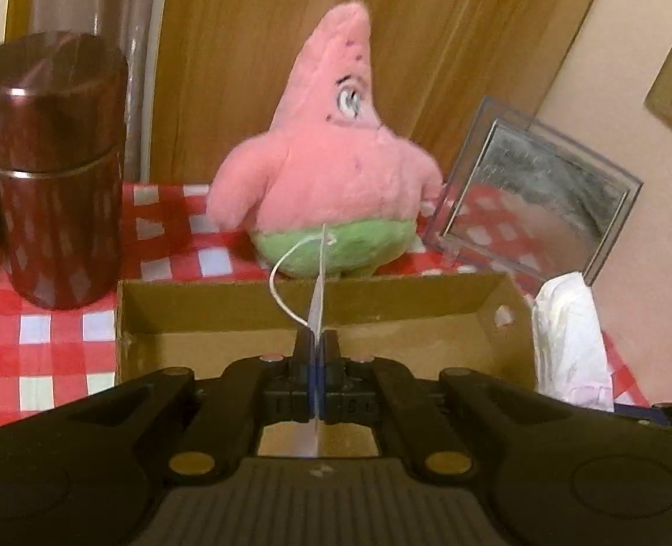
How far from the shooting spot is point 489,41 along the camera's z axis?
1.436ft

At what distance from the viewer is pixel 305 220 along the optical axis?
337mm

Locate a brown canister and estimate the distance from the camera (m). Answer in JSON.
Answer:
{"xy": [50, 166], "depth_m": 0.221}

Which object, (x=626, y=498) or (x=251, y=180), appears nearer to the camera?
(x=626, y=498)

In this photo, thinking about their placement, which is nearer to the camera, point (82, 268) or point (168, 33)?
point (82, 268)

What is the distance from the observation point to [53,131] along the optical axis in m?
0.21

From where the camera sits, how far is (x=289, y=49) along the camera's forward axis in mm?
373

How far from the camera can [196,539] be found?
4.6 centimetres

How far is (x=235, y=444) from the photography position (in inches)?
2.67

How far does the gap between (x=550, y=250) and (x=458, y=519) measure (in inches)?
18.64

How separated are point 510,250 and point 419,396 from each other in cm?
42.7

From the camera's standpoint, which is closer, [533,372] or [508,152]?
[533,372]

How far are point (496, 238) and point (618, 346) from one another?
228mm

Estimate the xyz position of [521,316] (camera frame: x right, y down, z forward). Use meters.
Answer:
(0.172, 0.043, 0.380)

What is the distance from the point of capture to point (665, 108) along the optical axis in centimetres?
37.5

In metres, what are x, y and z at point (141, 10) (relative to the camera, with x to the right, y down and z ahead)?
(-0.523, -0.695, 0.937)

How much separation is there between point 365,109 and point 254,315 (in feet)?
0.67

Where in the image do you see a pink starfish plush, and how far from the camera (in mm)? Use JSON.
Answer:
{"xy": [332, 166], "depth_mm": 328}

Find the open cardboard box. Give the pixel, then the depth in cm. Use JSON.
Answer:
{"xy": [420, 305], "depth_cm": 39.4}

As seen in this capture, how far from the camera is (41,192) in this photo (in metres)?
0.23
